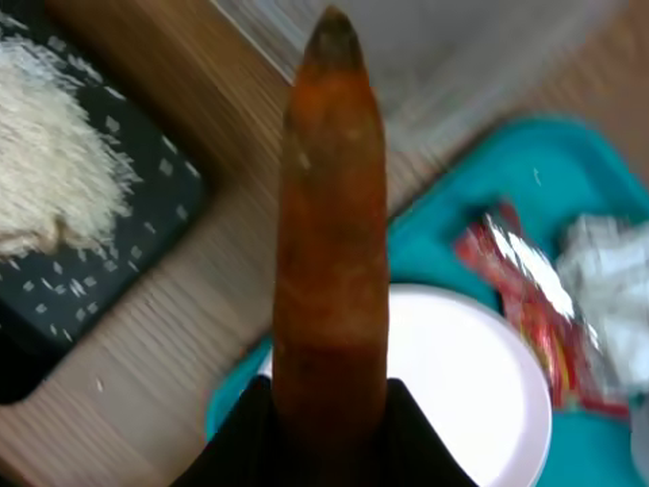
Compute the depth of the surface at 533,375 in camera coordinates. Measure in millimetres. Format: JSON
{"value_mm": 261}
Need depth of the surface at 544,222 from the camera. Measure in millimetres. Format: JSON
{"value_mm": 262}
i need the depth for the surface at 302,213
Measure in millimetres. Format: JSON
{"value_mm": 67}
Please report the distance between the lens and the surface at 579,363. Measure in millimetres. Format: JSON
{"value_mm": 251}
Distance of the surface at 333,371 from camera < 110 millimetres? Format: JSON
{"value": true}
